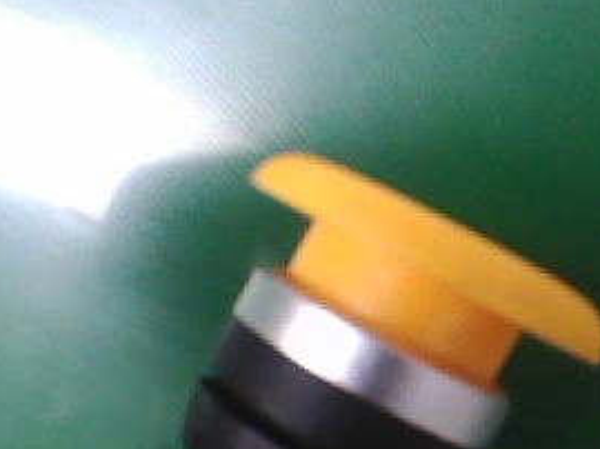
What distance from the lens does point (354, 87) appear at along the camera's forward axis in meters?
0.138

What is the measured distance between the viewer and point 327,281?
105 millimetres

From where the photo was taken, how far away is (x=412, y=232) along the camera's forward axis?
101 mm

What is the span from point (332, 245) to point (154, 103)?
0.135 ft

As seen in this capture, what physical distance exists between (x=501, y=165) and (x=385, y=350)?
0.049 meters

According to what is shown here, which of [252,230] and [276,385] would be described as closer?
[276,385]

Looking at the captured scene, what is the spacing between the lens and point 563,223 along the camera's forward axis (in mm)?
141

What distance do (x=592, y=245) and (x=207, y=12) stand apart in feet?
0.185

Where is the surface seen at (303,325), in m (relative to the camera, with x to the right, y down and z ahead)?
(0.000, 0.009, 0.101)

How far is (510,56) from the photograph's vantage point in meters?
0.139

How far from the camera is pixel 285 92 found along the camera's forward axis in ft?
0.454

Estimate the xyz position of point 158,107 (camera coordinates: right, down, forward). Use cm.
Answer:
(-1.8, -1.5, 13.7)

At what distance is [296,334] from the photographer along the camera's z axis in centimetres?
10.1

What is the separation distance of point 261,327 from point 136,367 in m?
0.039

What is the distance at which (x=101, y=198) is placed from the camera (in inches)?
5.41

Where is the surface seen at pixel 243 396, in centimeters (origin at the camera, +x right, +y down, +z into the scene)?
(-0.5, 1.6, 10.3)

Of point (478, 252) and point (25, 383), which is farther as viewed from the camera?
point (25, 383)

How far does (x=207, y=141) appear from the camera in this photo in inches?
5.43

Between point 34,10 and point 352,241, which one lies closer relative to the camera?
point 352,241
